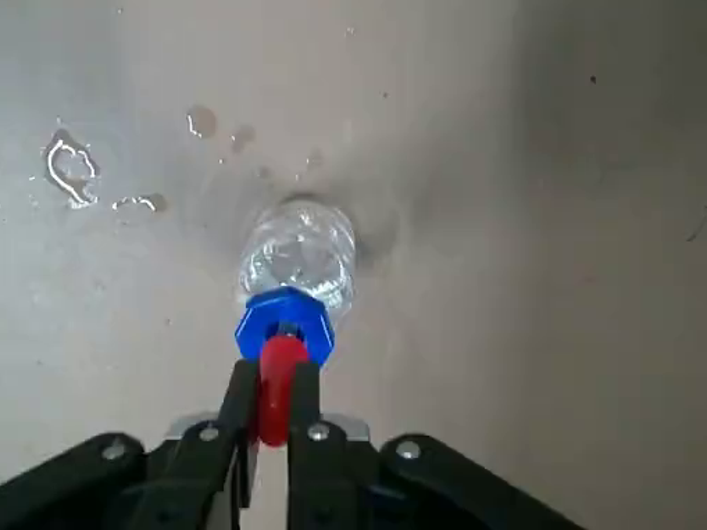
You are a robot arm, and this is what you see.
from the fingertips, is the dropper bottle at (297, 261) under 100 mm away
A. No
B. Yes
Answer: B.
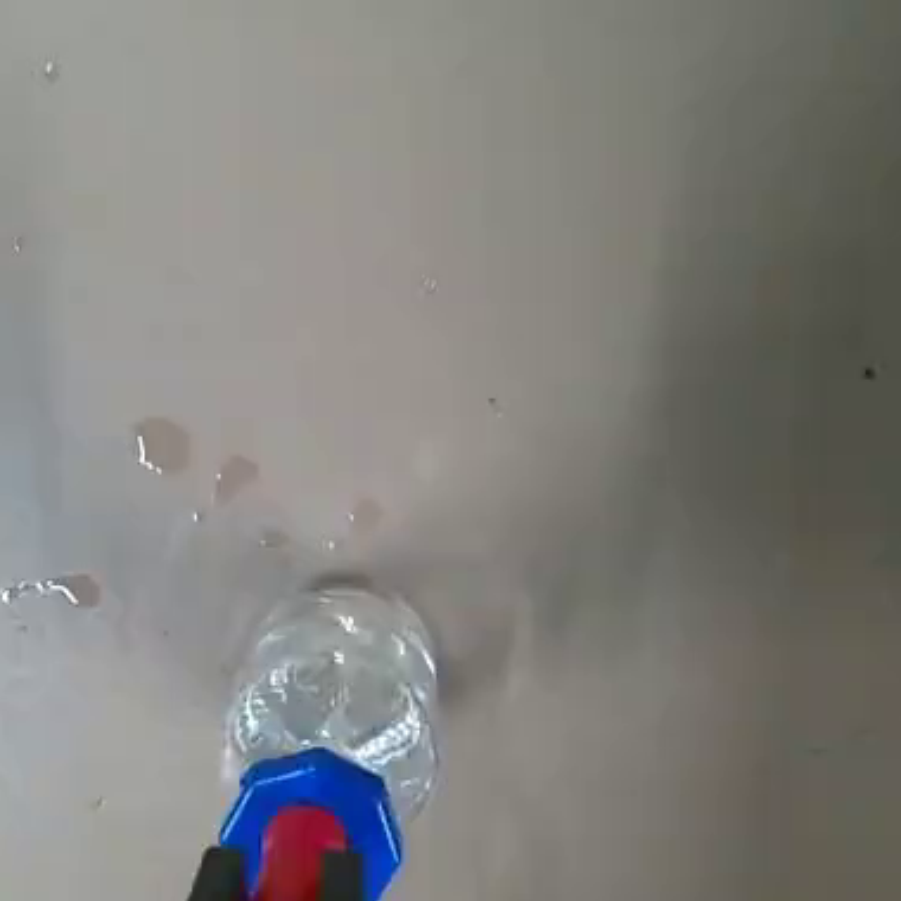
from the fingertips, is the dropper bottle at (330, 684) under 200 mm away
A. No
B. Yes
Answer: B.
